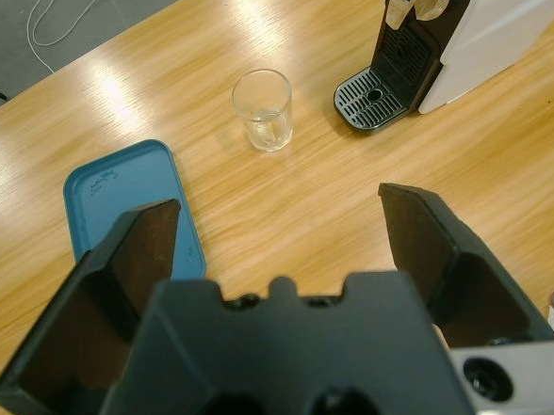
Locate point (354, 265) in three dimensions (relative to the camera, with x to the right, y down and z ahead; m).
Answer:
(0.099, 0.074, 0.351)

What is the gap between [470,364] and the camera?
47mm

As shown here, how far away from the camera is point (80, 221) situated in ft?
1.341

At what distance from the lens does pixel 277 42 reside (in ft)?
1.504

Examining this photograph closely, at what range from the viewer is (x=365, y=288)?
0.054m

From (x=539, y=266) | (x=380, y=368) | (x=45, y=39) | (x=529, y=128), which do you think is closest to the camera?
(x=380, y=368)

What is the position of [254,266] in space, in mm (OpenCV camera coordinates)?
(-29, 78, 365)

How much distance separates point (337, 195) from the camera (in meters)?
0.379

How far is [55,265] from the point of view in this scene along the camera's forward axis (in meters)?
0.397

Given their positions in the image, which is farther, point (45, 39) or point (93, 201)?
point (45, 39)

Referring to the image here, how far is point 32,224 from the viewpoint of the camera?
16.49 inches

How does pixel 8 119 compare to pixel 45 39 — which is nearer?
pixel 8 119

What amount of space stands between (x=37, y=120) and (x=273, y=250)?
45.6cm

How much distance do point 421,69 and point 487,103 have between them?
0.151m

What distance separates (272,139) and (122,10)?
1.758 metres

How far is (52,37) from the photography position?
158.8 centimetres

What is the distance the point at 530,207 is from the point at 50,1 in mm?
2472

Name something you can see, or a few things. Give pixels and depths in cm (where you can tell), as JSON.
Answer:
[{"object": "teal tray", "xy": [127, 184], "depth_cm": 41.7}, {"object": "glass", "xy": [261, 110]}]
